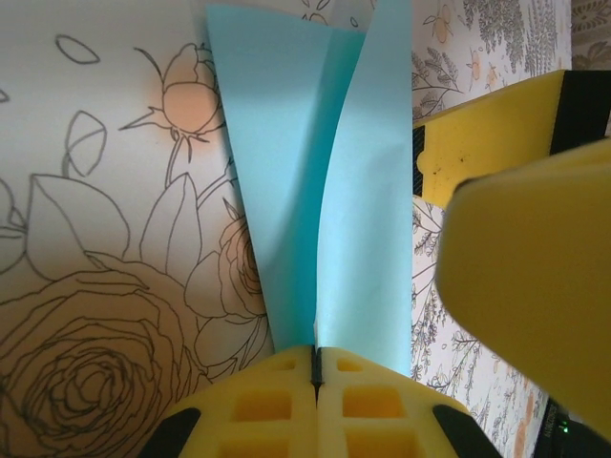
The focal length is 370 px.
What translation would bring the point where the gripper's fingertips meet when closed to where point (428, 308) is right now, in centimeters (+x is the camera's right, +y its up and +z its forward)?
(5.0, 0.0, 6.8)

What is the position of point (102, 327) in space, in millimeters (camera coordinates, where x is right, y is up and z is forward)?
(-35, -17, 63)

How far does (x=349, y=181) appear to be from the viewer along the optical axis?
0.11 metres

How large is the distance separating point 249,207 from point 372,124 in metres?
0.05

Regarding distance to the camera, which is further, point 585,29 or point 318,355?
point 585,29

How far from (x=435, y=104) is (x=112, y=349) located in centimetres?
15.3

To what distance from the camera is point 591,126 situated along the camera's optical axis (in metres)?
0.12

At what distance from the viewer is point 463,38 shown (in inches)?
7.31

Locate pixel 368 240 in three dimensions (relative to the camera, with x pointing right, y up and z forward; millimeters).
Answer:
(18, -3, 111)

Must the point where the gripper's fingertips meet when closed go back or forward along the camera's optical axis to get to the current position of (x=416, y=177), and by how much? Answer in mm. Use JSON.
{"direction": "forward", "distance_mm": 34}

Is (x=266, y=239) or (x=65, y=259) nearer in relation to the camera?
(x=65, y=259)

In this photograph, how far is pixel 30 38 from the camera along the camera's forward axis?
0.05 m

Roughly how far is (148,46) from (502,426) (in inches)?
12.30

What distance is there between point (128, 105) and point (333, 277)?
65 mm

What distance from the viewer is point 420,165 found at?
127mm

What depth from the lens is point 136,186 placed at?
66mm

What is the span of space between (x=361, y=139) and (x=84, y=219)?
0.07m

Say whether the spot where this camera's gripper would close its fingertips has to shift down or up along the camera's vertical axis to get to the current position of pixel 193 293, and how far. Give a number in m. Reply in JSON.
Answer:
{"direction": "up", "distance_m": 0.021}

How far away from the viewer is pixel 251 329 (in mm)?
87

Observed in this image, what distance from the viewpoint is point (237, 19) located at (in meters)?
0.08

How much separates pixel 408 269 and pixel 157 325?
0.08 metres

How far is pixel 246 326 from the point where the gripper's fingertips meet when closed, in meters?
0.02

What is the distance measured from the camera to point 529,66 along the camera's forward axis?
0.974 ft

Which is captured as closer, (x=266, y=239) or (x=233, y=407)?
(x=233, y=407)

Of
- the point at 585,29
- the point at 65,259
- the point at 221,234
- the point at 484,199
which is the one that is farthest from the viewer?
the point at 585,29

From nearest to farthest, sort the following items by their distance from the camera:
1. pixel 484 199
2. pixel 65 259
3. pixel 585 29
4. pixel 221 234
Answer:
pixel 484 199 → pixel 65 259 → pixel 221 234 → pixel 585 29

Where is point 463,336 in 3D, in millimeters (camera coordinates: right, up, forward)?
(82, -57, 197)
